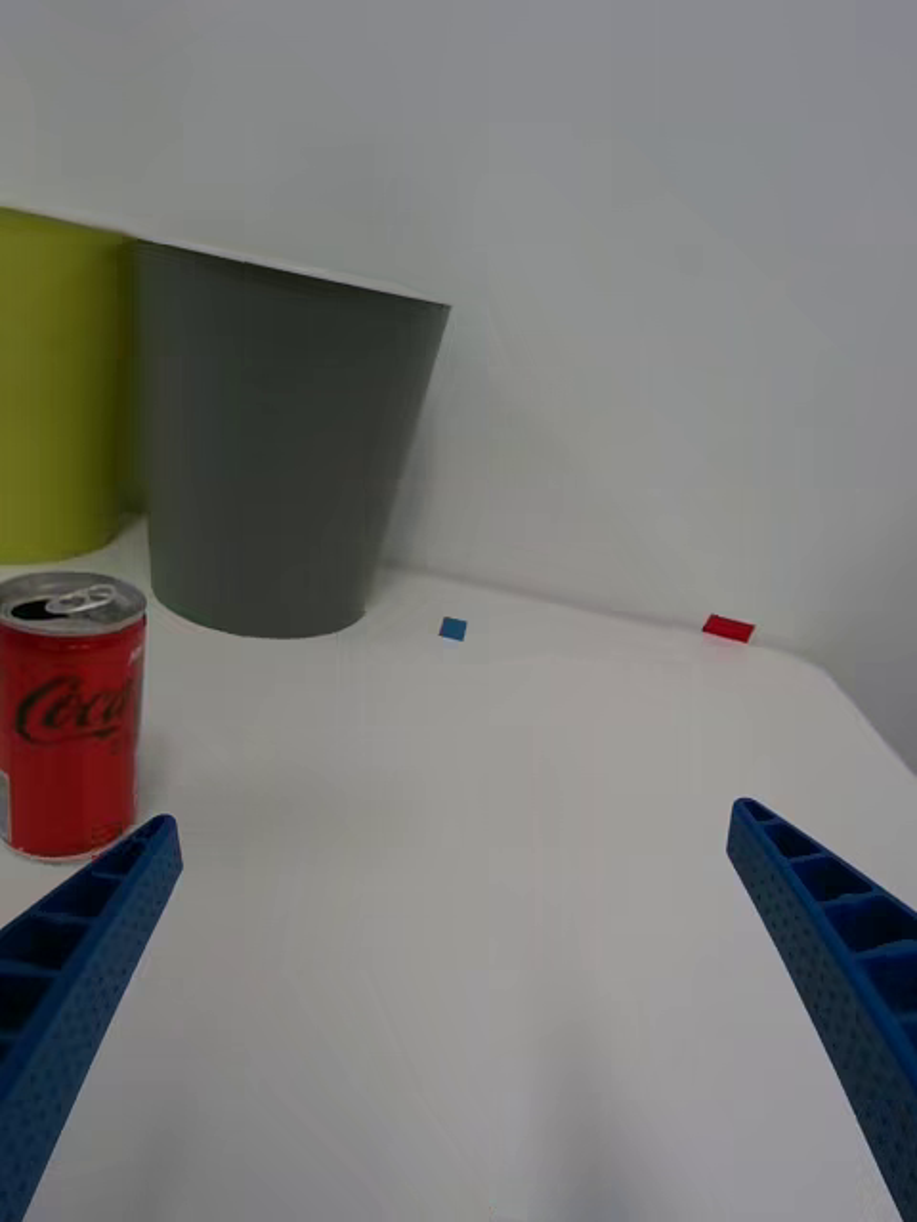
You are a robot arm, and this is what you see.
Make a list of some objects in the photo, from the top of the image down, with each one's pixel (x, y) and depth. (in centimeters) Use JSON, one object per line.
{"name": "yellow-green bin", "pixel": [63, 291], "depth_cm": 45.4}
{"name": "dark gray bin", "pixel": [279, 411], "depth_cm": 43.0}
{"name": "blue square", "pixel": [451, 629], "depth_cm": 57.7}
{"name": "red coca-cola can", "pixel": [73, 644], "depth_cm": 25.3}

